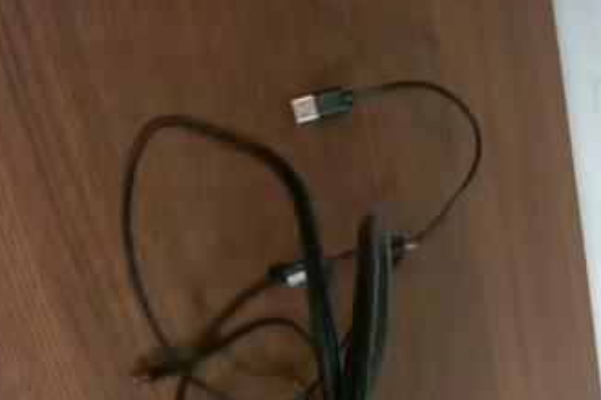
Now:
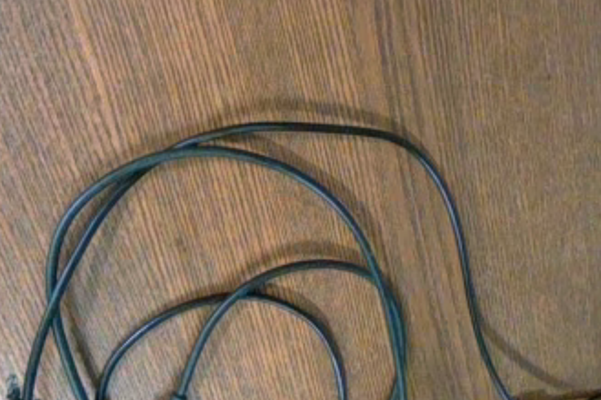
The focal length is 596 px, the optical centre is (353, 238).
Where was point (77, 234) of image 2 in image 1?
out of view
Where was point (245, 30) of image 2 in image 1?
out of view
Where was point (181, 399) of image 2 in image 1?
out of view
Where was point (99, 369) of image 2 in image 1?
out of view
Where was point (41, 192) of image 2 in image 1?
out of view
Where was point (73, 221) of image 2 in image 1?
out of view
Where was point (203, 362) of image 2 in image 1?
out of view
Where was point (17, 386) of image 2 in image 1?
out of view
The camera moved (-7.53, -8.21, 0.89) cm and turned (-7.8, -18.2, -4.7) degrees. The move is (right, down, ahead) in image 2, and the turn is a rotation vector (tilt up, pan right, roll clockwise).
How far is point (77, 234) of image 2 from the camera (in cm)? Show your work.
Same point in image 1: out of view, so can't triangulate
Estimated depth ≈ 21.6 cm
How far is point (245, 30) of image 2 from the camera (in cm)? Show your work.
Same point in image 1: out of view, so can't triangulate
Estimated depth ≈ 22.1 cm
